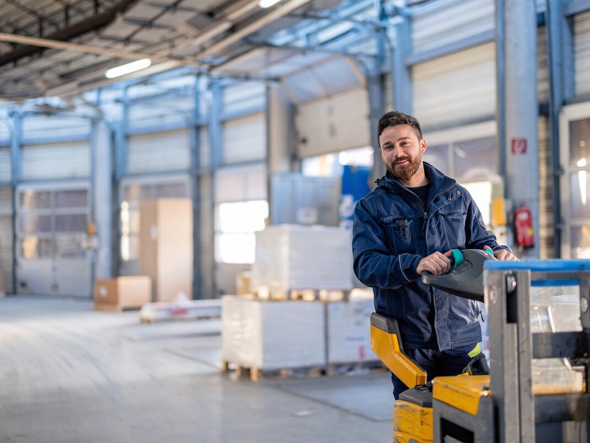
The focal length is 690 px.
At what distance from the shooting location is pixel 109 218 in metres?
17.7

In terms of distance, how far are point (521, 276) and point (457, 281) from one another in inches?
15.0

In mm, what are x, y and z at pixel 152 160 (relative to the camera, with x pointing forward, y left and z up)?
(17688, 3647, 1559)

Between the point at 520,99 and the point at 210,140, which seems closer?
the point at 520,99

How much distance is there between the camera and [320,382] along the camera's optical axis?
6.66 metres

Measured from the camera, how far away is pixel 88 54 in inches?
460

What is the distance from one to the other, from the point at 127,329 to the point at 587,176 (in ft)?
23.9

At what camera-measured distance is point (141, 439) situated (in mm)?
4699

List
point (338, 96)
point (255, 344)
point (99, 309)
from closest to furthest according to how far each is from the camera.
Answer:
point (255, 344) < point (338, 96) < point (99, 309)

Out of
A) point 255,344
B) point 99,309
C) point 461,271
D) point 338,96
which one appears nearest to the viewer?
point 461,271

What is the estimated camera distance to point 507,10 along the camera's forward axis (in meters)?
7.41

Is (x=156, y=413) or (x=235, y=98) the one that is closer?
(x=156, y=413)

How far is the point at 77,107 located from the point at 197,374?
1136 cm

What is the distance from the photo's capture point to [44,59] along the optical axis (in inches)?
460

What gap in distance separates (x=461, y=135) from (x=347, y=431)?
549cm

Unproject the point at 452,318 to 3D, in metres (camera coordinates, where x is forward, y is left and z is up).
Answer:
(2.56, -0.59, -0.36)

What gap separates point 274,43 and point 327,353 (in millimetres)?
5805

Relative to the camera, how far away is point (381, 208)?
2607mm

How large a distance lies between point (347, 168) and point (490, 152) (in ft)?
7.77

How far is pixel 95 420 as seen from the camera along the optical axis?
5.25m

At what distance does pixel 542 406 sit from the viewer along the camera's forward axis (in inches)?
73.2

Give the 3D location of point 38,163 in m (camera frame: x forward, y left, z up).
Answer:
(19.48, 7.22, 1.62)

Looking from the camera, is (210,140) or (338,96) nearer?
(338,96)
